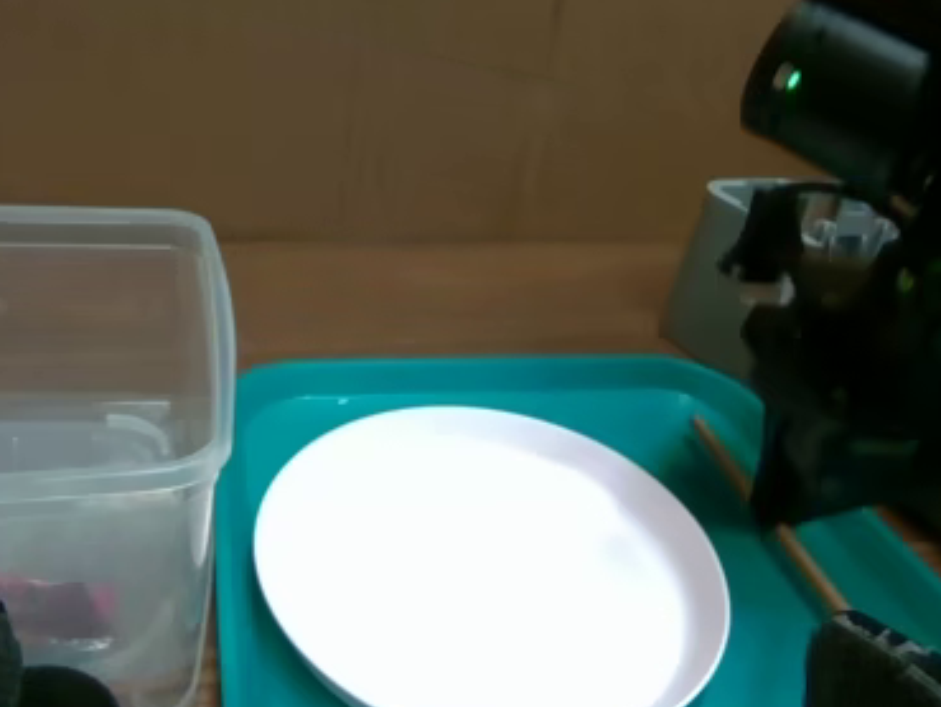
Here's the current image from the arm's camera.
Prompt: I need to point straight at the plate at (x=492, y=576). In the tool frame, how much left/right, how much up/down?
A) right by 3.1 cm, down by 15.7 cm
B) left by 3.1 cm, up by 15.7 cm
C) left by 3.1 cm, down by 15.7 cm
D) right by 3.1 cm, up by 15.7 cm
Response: A

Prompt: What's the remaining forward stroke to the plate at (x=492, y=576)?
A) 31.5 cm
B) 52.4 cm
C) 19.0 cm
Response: C

